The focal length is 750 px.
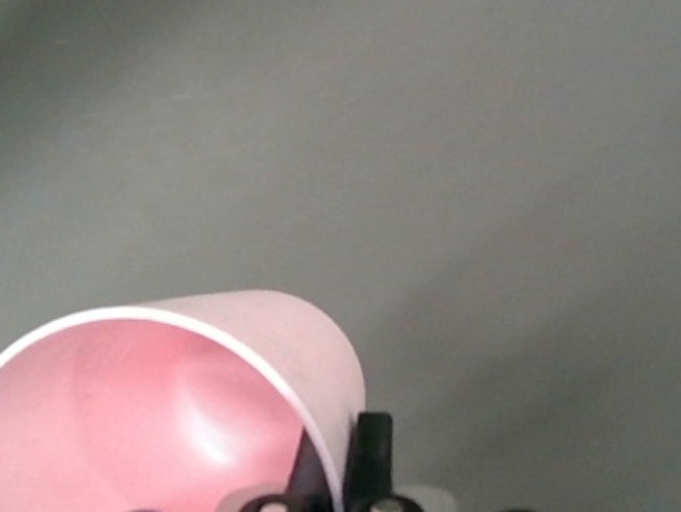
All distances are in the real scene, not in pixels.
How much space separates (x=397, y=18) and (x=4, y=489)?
0.450 metres

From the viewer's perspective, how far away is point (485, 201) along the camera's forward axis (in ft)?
1.865

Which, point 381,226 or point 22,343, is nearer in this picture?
point 22,343

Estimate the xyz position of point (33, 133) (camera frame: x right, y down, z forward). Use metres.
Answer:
(-0.257, -0.103, 0.634)

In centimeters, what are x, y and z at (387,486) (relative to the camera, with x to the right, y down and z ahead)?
(0.9, 4.1, 13.5)

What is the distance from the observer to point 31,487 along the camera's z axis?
17.9 cm

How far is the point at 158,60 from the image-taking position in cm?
59.1

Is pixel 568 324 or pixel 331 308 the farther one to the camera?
pixel 331 308

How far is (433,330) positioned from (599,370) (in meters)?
0.135

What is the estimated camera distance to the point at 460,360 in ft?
2.000

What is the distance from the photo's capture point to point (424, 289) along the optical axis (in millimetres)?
599

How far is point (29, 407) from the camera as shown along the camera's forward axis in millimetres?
179

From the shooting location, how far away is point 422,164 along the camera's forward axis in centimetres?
57.0

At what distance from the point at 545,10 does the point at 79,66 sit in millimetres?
370

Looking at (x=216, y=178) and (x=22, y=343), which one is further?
(x=216, y=178)

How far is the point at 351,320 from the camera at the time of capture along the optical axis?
62.1 centimetres

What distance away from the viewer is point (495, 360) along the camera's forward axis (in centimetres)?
60.4

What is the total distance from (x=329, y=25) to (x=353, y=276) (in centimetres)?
19.8

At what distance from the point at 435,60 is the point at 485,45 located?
0.038 meters

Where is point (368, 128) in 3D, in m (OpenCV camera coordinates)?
(0.022, -0.099, 0.571)

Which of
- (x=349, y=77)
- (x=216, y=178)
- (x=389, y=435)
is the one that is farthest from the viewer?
(x=216, y=178)

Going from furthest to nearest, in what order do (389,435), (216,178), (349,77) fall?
1. (216,178)
2. (349,77)
3. (389,435)

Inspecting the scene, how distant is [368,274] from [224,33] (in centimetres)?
22.1
